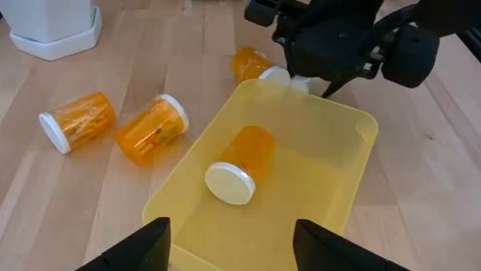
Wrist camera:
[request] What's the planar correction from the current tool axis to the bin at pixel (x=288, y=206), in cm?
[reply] 6.8 cm right; 6.9 cm down
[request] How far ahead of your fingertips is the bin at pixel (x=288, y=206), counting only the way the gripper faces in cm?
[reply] 17.4 cm
